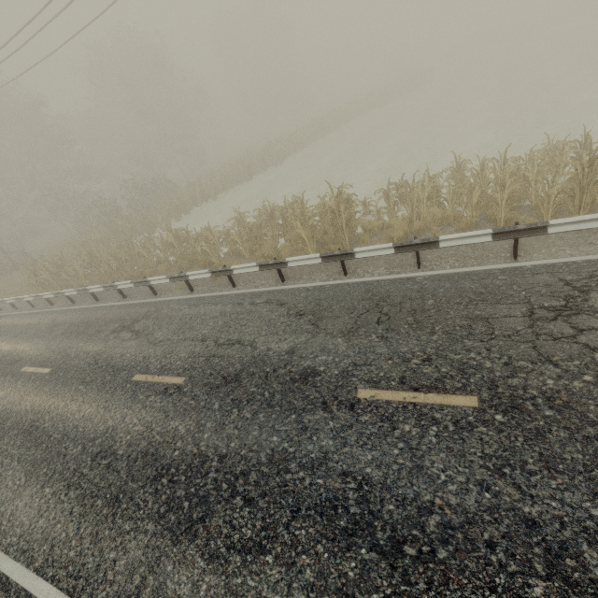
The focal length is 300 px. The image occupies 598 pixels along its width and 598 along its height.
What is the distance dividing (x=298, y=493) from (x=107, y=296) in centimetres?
1378

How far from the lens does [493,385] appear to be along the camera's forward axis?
14.6 feet

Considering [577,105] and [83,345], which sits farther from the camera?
[577,105]

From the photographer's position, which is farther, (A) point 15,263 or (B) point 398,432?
(A) point 15,263

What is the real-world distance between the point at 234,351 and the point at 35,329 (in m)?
11.7

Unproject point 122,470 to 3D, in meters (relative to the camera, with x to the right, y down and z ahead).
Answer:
(-3.24, 3.15, 5.49)

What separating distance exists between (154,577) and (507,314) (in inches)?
268

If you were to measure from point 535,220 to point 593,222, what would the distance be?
1.79 metres

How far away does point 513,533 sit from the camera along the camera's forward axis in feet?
10.3

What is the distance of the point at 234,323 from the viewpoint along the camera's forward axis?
819cm

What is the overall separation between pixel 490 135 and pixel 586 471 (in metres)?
18.7

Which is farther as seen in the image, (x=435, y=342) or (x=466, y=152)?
(x=466, y=152)

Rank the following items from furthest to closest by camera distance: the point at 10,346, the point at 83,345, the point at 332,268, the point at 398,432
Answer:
1. the point at 10,346
2. the point at 83,345
3. the point at 332,268
4. the point at 398,432

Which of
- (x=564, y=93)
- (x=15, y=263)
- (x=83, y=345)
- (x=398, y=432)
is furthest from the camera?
(x=15, y=263)

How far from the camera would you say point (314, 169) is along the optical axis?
2481cm

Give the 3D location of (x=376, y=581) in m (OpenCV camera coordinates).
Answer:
(0.83, 3.05, 3.22)

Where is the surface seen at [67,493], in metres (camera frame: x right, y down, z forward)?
(-4.27, 3.59, 5.52)

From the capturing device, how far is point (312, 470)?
434 centimetres

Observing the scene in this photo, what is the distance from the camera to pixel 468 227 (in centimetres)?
840

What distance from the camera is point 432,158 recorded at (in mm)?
17062

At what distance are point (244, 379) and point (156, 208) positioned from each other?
22.2 metres

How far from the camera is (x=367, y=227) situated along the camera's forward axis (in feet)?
33.5
